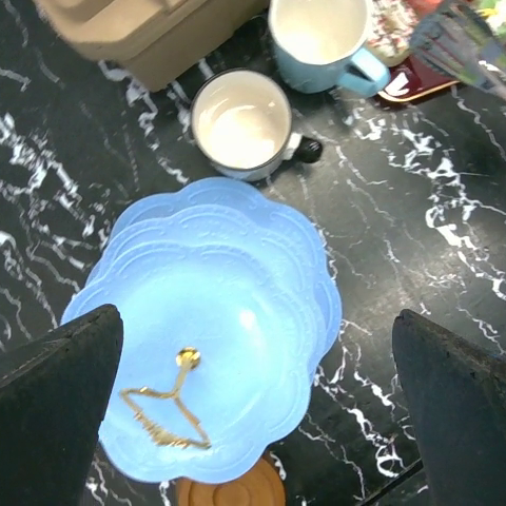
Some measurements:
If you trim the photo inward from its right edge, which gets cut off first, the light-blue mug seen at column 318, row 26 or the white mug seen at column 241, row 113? the light-blue mug
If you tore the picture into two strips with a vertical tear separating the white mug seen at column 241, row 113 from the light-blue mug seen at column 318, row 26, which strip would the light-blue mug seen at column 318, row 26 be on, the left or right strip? right
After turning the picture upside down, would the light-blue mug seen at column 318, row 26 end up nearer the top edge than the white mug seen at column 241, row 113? no
